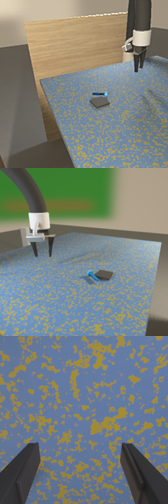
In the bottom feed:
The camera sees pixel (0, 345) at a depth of 13.2 centimetres.
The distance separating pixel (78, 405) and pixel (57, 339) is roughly 6.0 centimetres.
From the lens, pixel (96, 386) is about 14.8 centimetres away.
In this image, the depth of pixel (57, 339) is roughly 13.1 centimetres.
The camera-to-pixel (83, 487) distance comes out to 19.7 centimetres.
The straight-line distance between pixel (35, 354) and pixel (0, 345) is 2.9 centimetres.
